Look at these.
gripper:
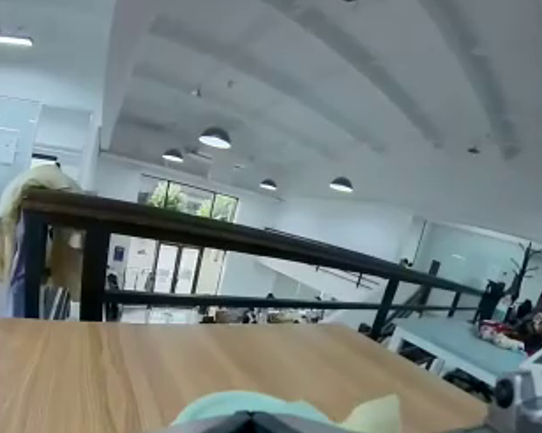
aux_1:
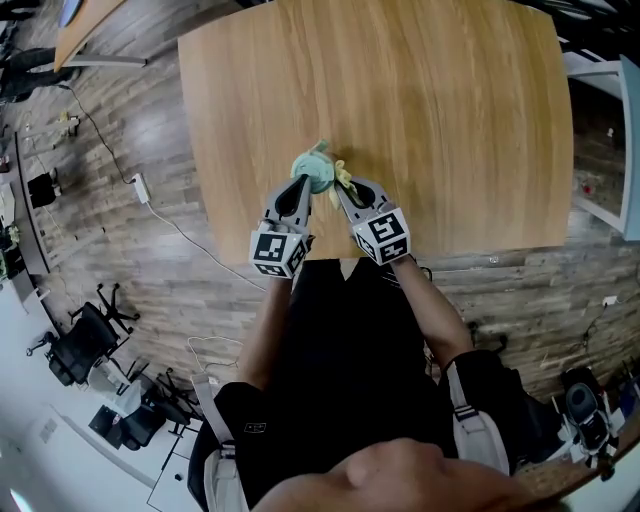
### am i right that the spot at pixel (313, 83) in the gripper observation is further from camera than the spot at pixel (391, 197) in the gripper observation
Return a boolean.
False

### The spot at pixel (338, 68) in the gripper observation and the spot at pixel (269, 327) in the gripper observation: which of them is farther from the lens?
The spot at pixel (338, 68) in the gripper observation.

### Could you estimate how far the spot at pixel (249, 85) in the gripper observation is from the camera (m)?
4.67 m.

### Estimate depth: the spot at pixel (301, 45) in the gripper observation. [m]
3.57 m.

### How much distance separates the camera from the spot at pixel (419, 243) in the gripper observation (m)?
6.27 m.

